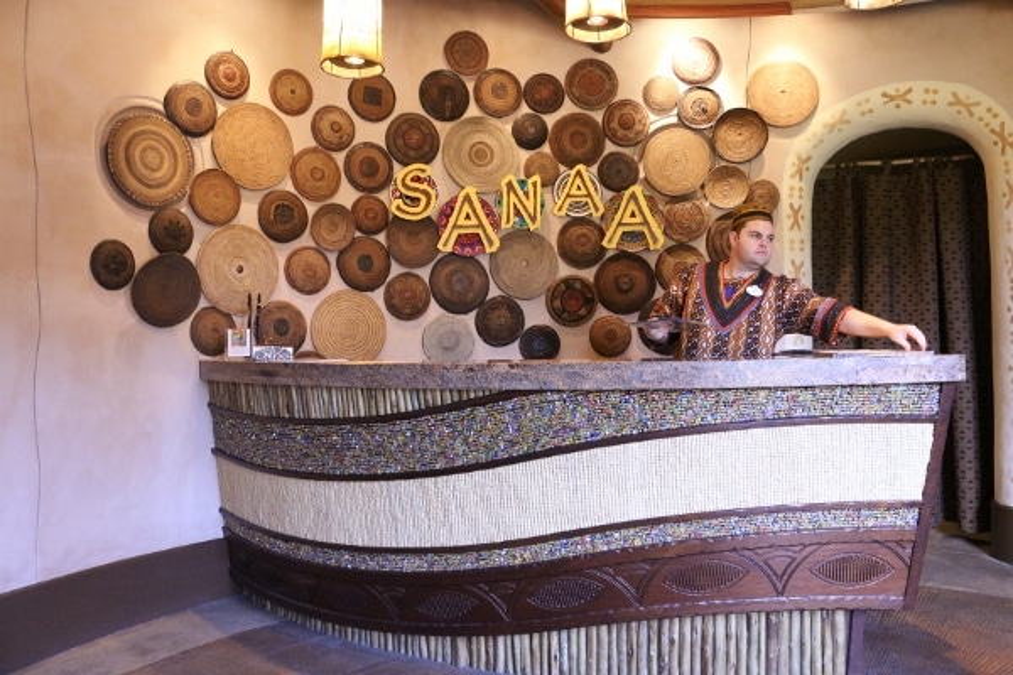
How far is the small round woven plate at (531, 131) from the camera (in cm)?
504.3
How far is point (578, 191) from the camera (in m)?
5.074
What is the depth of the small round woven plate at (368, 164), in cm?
470.3
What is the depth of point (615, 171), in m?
5.125
